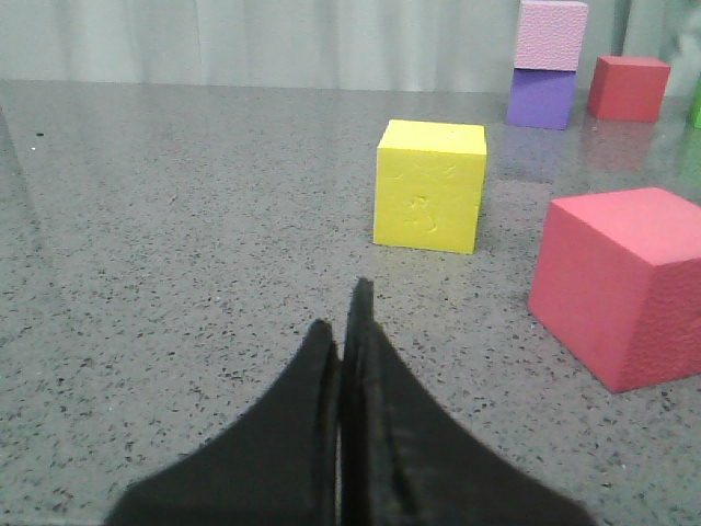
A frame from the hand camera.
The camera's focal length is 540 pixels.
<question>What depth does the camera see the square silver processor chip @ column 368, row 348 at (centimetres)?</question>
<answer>I can't see the square silver processor chip here.</answer>
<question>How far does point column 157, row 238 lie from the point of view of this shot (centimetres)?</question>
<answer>About 32.9 cm.</answer>
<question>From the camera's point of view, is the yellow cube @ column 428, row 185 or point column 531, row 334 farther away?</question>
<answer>The yellow cube @ column 428, row 185 lies farther out.</answer>
